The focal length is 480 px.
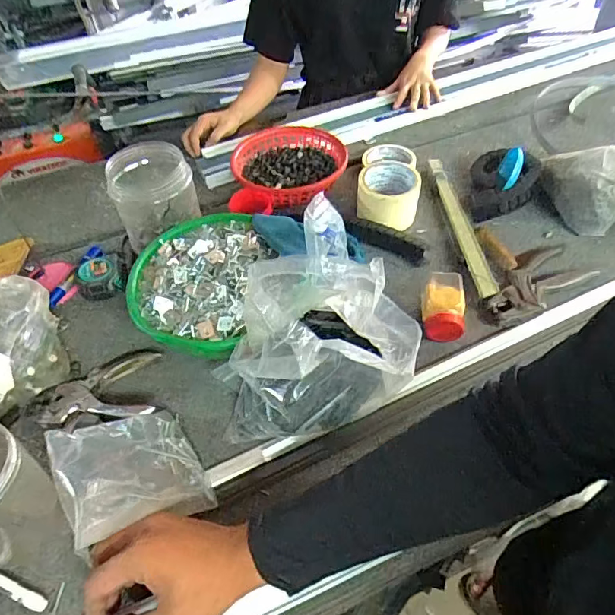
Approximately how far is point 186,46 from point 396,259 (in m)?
1.56

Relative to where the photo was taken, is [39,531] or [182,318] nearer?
[39,531]

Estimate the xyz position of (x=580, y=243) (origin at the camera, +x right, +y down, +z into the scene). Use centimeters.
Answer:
(42.4, -10.0, 75.1)

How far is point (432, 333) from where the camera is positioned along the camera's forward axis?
2.068 feet

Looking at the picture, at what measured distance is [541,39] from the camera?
85.22 inches

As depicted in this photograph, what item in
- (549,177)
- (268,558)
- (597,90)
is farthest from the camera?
(597,90)

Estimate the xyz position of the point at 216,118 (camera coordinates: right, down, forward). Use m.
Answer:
(-0.193, -0.399, 0.992)

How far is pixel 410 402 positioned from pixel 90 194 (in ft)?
2.33

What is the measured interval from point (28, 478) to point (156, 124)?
5.357 ft

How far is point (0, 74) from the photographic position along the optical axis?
5.928ft

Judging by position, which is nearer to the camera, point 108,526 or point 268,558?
point 268,558

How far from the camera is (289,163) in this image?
0.88 meters

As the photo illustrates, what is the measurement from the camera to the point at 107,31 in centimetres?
200.4

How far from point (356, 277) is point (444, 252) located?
0.31m

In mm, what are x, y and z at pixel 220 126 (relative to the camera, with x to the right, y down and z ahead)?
(-186, -387, 1004)

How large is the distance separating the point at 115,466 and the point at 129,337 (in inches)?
8.72

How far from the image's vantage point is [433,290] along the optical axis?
631 mm

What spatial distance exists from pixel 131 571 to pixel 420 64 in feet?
3.68

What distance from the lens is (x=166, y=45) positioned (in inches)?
73.64

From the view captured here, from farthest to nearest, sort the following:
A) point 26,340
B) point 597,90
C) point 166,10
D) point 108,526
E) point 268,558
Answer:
point 166,10, point 597,90, point 26,340, point 108,526, point 268,558

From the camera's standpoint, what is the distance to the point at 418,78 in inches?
41.08

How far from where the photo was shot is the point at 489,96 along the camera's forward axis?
3.563ft

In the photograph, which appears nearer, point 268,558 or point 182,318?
point 268,558
